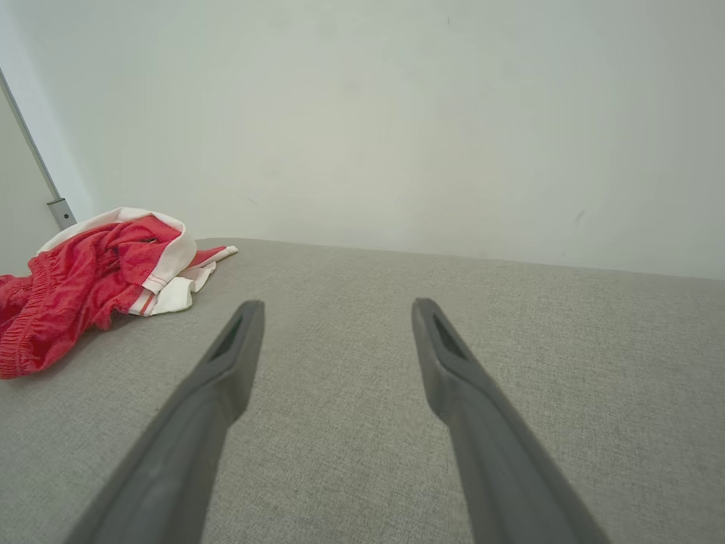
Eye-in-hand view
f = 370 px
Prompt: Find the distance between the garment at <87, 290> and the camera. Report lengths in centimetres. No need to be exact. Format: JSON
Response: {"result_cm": 33}

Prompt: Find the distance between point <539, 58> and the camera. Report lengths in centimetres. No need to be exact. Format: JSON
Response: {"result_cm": 42}

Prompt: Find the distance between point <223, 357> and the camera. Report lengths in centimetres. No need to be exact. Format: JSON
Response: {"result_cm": 8}

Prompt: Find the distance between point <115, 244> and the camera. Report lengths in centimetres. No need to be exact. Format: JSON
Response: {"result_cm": 38}

